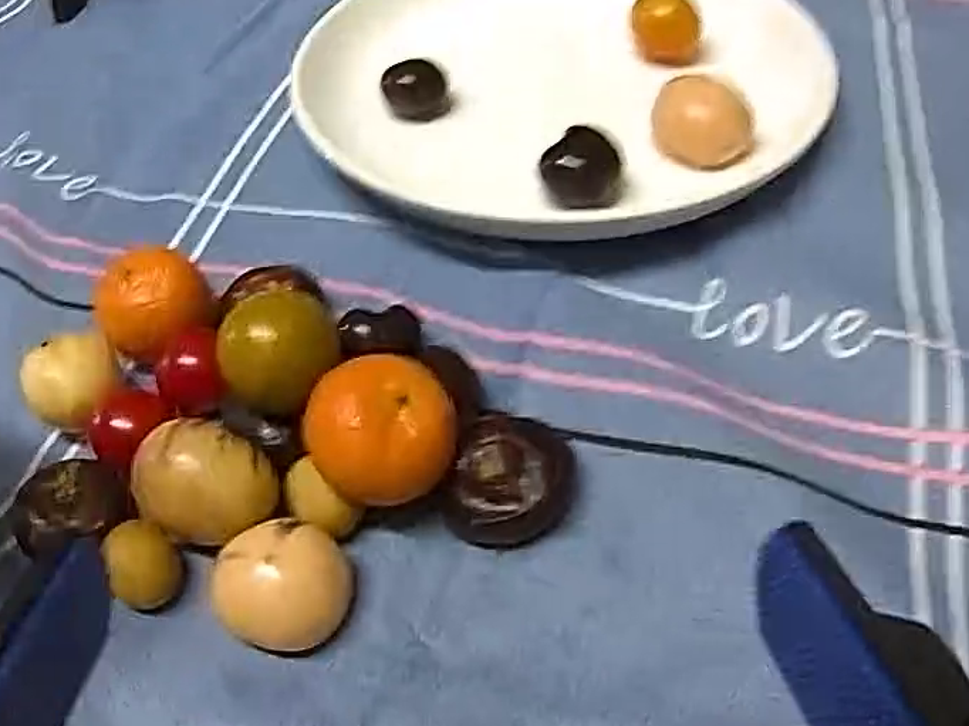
If the big orange at (382, 424) were turned to face the tan fruit at (202, 482), would it be facing to the right or left in the photo? left
Tapping the big orange at (382, 424) on its left side as the camera sees it: will that move the big orange at (382, 424) away from the tan fruit at (202, 482)? yes
